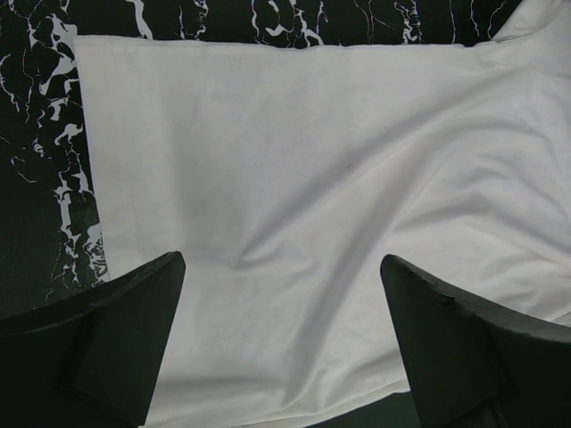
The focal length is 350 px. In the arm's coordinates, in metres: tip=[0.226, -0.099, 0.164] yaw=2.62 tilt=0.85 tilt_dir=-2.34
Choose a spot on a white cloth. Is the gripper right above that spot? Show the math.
White cloth: pixel (286, 167)
Where the gripper would land: (235, 231)
Error right in the image ≈ 0.044 m
Error up in the image ≈ 0.055 m
Image right, in the arm's axes = (cos(yaw), sin(yaw)) = (cos(2.62), sin(2.62)) = (-0.867, 0.498)
Image up, in the arm's axes = (-sin(yaw), cos(yaw)) = (-0.498, -0.867)
Move = error right × image right + error up × image up = 0.044 × (-0.867, 0.498) + 0.055 × (-0.498, -0.867) = (-0.066, -0.026) m
New position = tip + move = (0.226, -0.099) + (-0.066, -0.026) = (0.160, -0.125) m
Distance to move = √((-0.066)² + (-0.026)²) = 0.071 m
Lined up (within 0.02 m)? 0.071 ≥ 0.02, so no
